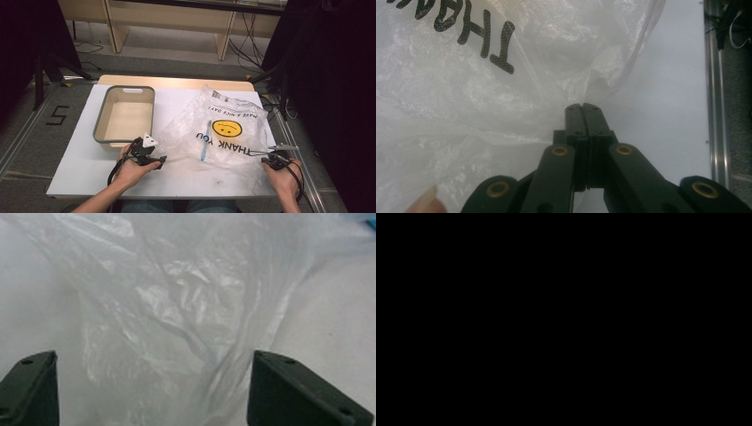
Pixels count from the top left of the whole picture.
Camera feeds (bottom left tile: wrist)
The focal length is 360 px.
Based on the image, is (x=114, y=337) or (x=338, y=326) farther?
(x=338, y=326)

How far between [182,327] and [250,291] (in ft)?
0.126

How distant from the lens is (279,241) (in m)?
0.186

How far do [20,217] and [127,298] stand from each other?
70 millimetres

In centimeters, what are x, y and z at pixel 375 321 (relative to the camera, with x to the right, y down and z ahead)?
(8.1, 0.1, 17.4)

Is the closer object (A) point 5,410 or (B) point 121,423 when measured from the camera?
(A) point 5,410

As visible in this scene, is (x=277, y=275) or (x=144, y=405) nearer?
(x=144, y=405)

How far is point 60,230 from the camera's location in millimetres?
164

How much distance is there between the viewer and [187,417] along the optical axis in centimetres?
13.4

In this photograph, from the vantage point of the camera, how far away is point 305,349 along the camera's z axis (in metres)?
0.160

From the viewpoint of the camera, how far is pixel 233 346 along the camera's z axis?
153 millimetres

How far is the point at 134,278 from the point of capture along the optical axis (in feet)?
0.518

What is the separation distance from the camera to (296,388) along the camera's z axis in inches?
3.14

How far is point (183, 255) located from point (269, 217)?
0.051 m

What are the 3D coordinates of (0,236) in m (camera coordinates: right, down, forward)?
(-0.088, -0.040, 0.160)

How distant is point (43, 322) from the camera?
0.466 feet

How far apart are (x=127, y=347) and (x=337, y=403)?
8.7cm

